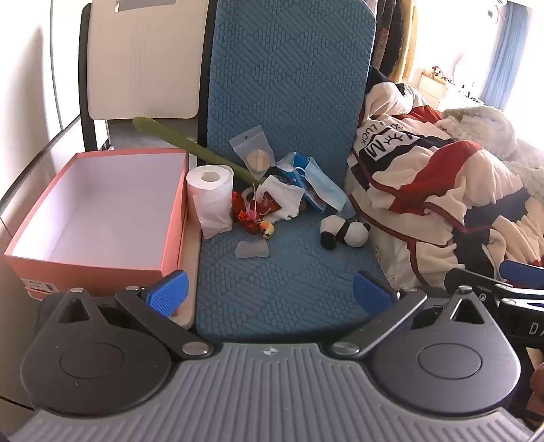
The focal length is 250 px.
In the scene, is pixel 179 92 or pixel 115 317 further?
pixel 179 92

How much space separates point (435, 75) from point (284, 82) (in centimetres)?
223.2

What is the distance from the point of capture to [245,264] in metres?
0.472

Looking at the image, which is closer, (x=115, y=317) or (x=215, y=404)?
(x=215, y=404)

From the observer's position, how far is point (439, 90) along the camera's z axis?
5.706 ft

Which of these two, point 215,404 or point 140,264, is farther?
point 140,264

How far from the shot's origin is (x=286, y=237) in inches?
21.28

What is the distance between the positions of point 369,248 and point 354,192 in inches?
5.72

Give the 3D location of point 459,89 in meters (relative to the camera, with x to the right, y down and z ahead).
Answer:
(1.820, -1.218, 1.771)

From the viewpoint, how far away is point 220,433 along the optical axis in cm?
3.5

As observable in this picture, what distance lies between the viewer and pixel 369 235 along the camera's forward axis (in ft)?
1.827

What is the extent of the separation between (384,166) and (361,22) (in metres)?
0.337

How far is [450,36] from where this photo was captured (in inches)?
63.80

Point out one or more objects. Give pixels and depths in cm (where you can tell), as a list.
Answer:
- white chair [143, 68]: 44.1 cm
- toilet paper roll [209, 190]: 45.4 cm
- long green stick [190, 146]: 51.8 cm
- puff [259, 163]: 56.4 cm
- blue textured cushion [286, 265]: 48.1 cm
- small clear pouch [253, 250]

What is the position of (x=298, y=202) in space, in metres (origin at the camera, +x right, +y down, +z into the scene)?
(0.057, -0.029, 0.555)

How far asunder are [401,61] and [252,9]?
146.6 centimetres

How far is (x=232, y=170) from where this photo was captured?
549 millimetres

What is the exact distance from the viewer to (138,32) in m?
0.390
